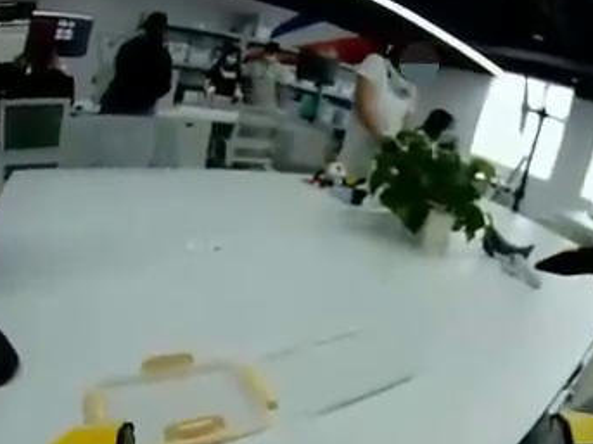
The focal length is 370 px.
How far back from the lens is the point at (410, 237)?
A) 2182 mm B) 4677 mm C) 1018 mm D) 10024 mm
C)
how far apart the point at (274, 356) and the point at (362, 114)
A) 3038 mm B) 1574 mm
B)
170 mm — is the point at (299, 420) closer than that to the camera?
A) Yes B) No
B)
